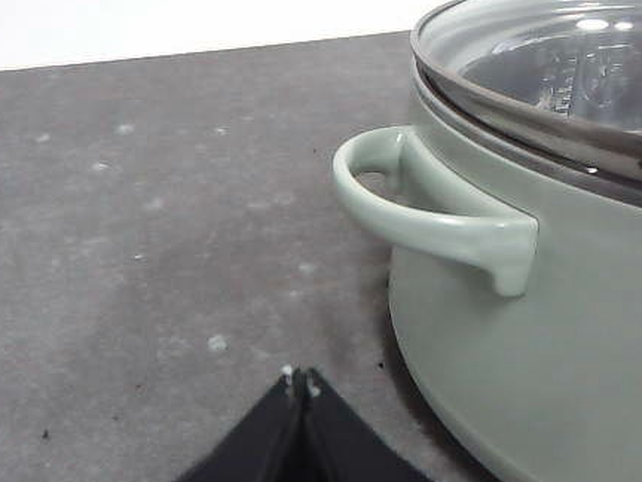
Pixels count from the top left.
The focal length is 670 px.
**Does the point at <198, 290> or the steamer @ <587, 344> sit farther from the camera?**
The point at <198, 290>.

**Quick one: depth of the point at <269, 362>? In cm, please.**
31.5 centimetres.

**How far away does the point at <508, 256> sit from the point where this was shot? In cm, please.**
18.2 centimetres.

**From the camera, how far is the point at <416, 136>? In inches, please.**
8.9 inches.

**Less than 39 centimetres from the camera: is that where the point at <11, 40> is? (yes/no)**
No.

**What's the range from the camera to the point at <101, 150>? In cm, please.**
52.4 centimetres.

